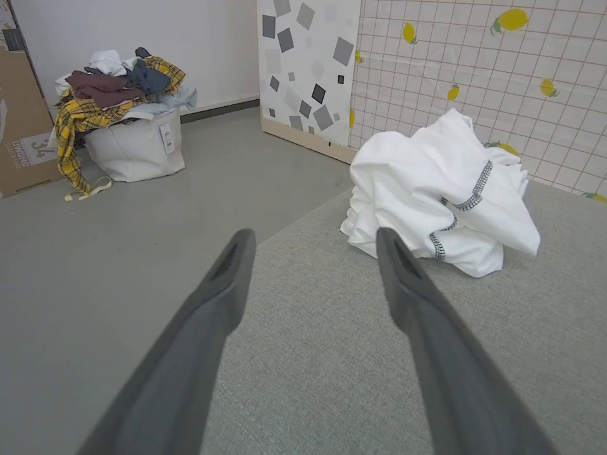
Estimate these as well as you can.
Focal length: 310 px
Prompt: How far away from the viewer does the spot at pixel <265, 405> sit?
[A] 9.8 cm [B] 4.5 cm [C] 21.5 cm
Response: C

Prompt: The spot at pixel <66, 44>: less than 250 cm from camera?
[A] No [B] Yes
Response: B

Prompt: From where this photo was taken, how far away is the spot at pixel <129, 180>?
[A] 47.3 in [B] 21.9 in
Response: A

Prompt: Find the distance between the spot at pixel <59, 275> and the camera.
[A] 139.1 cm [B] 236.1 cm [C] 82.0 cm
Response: C

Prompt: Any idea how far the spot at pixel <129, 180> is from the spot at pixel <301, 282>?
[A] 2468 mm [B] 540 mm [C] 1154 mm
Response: C

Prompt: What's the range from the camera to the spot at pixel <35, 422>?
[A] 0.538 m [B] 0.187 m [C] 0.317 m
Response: A

